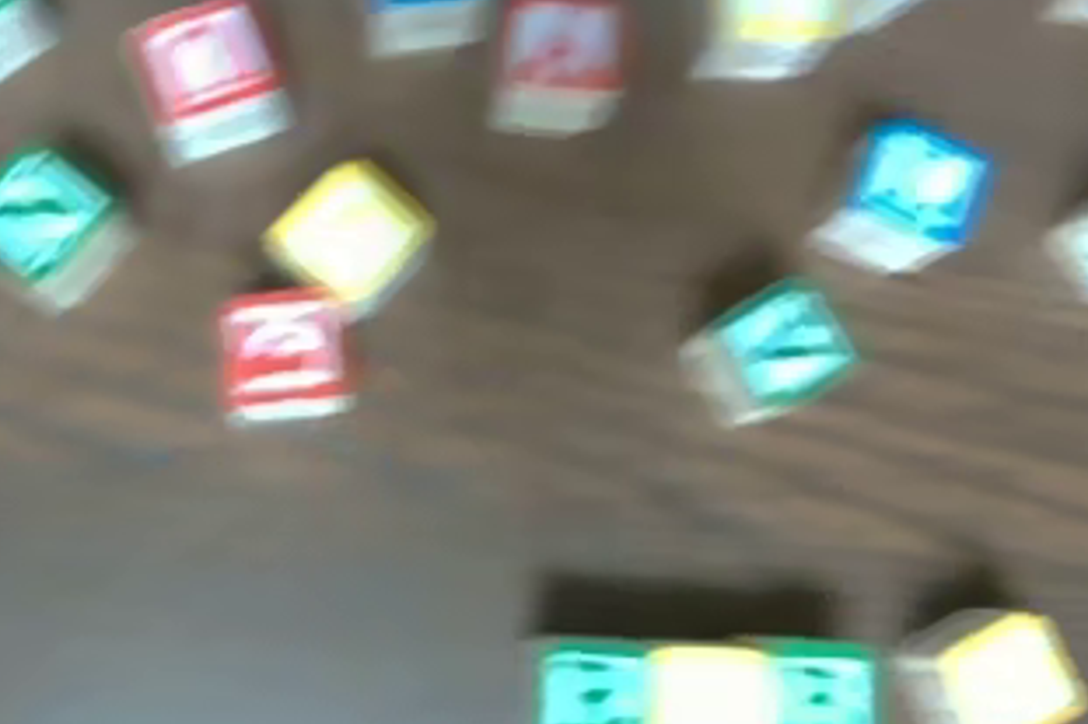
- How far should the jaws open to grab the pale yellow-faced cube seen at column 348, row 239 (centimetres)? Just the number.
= 3
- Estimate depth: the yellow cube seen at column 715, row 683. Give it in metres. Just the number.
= 0.30
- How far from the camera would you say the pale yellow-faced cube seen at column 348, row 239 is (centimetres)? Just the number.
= 31
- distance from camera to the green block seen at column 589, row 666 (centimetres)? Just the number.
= 30
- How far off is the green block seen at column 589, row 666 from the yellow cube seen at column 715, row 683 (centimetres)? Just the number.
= 3
